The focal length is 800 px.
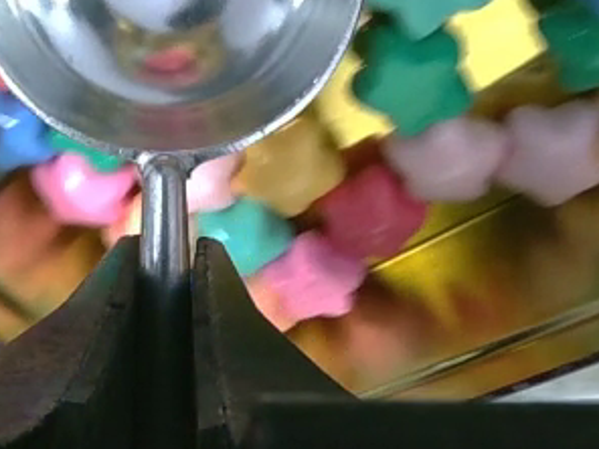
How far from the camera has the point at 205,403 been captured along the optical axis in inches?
3.03

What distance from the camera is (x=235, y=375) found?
85 mm

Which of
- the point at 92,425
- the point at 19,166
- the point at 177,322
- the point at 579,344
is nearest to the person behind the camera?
the point at 92,425

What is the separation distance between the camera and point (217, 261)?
0.424 feet

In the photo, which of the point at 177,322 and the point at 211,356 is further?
the point at 177,322

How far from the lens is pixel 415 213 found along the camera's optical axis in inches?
7.15

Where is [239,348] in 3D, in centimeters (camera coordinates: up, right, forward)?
(-1.4, -0.7, 9.3)

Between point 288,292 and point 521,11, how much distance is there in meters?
0.082

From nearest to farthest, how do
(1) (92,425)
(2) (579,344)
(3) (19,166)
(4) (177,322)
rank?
(1) (92,425), (4) (177,322), (2) (579,344), (3) (19,166)

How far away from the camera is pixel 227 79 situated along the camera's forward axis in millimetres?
123

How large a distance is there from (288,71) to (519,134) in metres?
0.062

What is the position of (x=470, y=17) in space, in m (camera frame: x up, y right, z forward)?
(0.041, 0.033, 0.158)

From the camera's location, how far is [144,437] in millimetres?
110

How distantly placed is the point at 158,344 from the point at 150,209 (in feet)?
0.069

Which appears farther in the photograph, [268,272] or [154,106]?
[268,272]

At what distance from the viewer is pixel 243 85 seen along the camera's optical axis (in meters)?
0.124

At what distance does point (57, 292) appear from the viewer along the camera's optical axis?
7.38 inches

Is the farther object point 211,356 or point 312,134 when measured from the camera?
point 312,134

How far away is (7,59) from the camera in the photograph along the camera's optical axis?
115mm

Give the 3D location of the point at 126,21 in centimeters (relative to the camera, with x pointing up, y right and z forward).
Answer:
(3.1, -2.6, 11.8)

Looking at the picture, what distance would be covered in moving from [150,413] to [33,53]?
2.21 inches

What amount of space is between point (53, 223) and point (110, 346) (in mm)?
104

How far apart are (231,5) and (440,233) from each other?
9.1 cm
